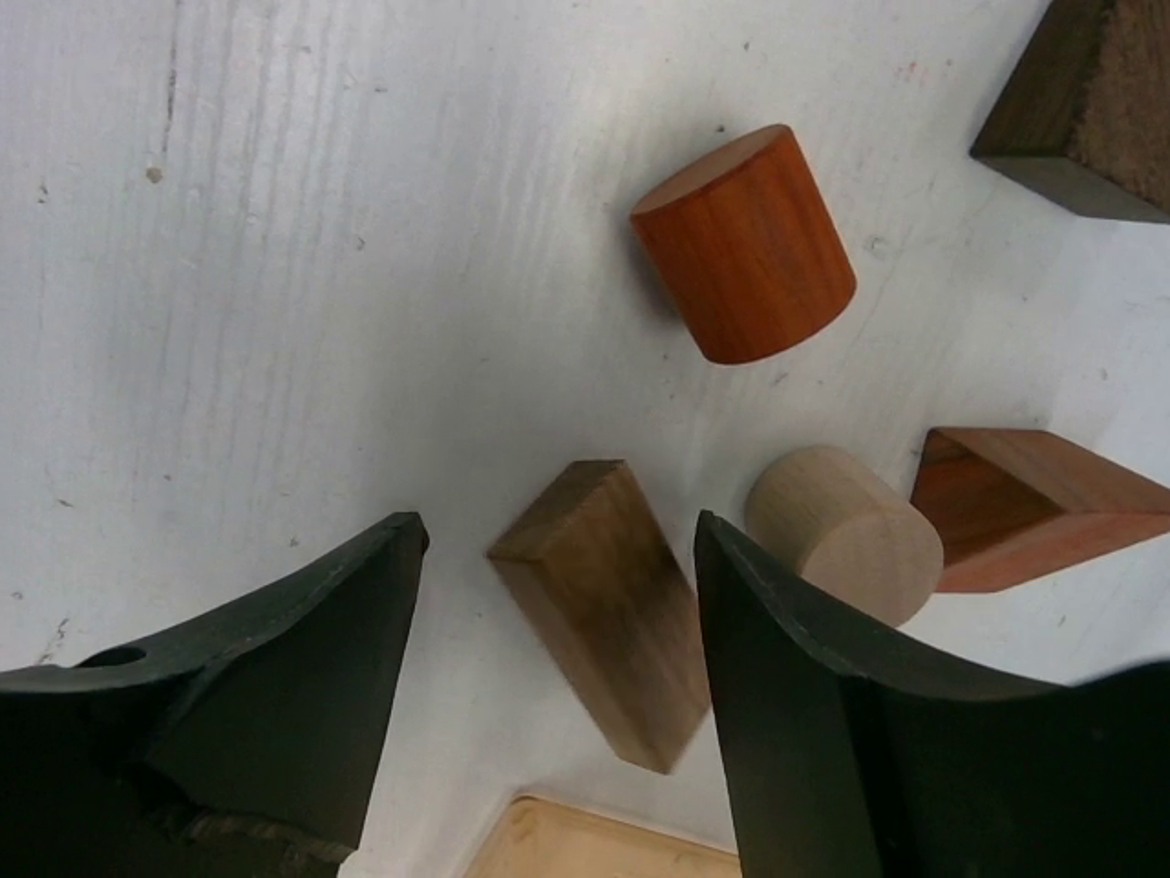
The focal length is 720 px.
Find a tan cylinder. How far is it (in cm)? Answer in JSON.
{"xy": [845, 531], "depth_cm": 12.9}
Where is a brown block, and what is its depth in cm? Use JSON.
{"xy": [604, 631], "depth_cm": 13.4}
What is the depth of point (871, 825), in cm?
6.3
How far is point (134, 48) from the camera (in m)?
0.113
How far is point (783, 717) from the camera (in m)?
0.084
